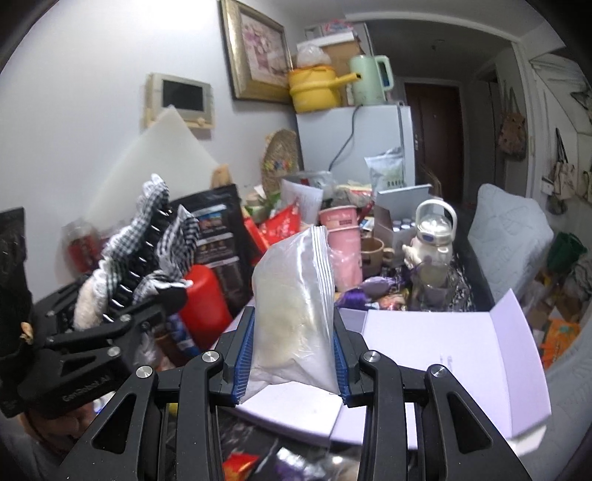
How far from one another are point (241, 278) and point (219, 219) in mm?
127

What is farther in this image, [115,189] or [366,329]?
[115,189]

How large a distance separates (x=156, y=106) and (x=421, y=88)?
374.0cm

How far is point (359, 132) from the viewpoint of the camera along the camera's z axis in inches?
32.52

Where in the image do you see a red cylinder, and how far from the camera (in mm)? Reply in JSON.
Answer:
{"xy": [203, 295], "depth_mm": 344}

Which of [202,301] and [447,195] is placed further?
[447,195]

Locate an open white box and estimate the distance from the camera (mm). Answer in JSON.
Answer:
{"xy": [444, 345], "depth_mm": 246}

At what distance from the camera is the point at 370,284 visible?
39.9cm

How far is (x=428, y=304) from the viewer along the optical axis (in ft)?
1.069

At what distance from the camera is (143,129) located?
15.63 inches

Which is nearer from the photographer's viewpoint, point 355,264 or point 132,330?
point 132,330

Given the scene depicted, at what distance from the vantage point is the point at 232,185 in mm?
397

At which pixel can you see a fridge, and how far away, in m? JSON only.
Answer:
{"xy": [355, 147], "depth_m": 0.867}

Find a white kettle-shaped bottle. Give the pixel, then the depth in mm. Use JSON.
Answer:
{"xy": [432, 236], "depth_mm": 385}

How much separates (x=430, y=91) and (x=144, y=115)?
3796mm

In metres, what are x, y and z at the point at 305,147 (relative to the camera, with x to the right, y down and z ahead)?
(0.066, -0.480, 0.965)

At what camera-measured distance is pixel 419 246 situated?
421 mm

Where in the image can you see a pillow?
[507, 229]

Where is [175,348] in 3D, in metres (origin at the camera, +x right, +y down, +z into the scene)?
(-0.200, 0.166, 0.332)

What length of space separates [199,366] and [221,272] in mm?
376

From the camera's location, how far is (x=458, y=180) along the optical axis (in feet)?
9.100

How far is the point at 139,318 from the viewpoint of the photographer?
0.108 m
